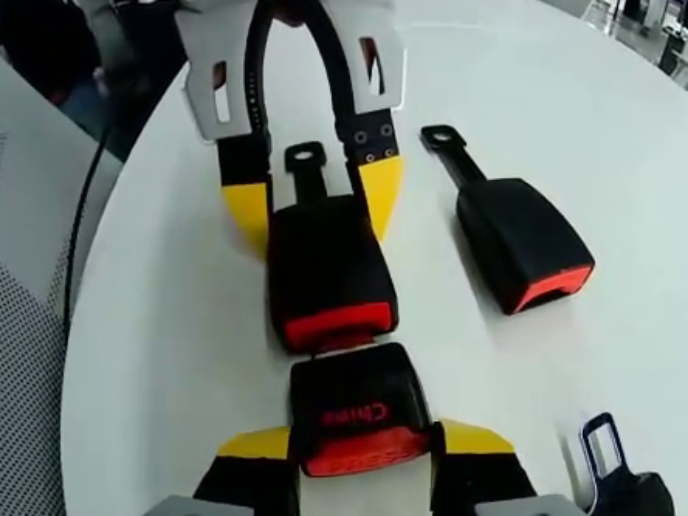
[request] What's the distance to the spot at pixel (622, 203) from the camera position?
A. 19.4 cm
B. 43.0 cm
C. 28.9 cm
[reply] A. 19.4 cm
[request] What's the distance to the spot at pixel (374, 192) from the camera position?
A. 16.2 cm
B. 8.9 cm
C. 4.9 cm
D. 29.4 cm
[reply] A. 16.2 cm
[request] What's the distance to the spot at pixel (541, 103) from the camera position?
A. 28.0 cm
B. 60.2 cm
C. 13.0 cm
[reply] A. 28.0 cm
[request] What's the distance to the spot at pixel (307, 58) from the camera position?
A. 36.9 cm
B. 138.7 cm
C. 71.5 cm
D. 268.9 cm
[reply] A. 36.9 cm
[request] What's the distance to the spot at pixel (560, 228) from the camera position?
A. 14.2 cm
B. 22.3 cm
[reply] A. 14.2 cm
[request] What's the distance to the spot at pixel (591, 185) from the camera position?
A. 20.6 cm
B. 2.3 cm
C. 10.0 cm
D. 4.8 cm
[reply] A. 20.6 cm
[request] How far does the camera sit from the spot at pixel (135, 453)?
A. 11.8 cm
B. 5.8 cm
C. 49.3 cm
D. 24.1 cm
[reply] A. 11.8 cm
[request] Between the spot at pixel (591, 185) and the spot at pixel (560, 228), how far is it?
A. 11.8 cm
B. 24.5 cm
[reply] A. 11.8 cm
